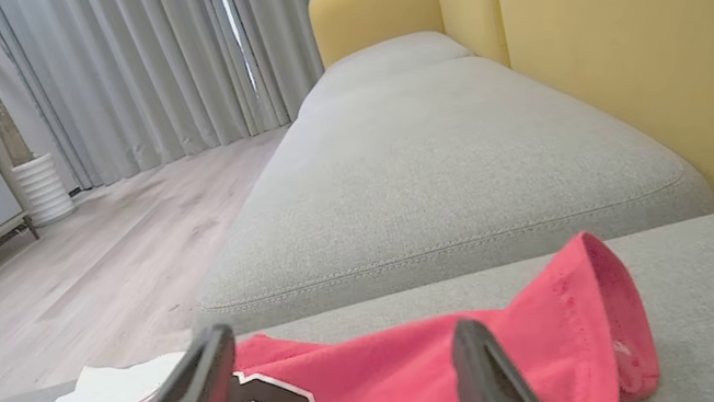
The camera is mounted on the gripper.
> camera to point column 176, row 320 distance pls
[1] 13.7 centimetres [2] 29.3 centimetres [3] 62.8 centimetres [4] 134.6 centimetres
[4] 134.6 centimetres
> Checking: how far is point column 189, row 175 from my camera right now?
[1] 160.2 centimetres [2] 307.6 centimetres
[2] 307.6 centimetres
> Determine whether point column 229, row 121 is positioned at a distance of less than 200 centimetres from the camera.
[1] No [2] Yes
[1] No
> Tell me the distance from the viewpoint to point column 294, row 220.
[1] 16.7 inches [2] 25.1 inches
[2] 25.1 inches
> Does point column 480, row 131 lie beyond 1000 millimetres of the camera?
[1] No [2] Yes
[1] No
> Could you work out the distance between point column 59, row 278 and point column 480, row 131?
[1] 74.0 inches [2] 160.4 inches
[1] 74.0 inches
